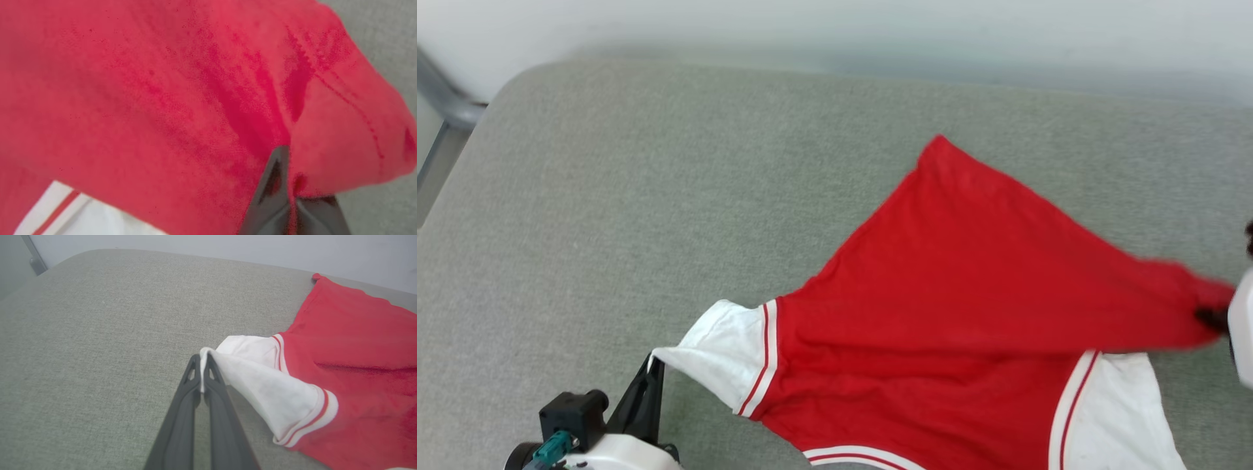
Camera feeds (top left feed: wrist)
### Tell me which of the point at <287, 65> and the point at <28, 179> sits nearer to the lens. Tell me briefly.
The point at <287, 65> is nearer.

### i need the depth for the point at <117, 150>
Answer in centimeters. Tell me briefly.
Depth: 17.3 centimetres.

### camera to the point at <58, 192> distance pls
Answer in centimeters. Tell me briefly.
It's about 18.0 centimetres away.

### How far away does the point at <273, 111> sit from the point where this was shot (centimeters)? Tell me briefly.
Estimated at 14.7 centimetres.

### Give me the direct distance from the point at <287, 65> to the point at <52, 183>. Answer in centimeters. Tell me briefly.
approx 12.9 centimetres

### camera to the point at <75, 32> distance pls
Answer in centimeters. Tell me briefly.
Around 17.9 centimetres.

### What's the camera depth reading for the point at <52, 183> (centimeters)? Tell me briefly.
18.0 centimetres or so.

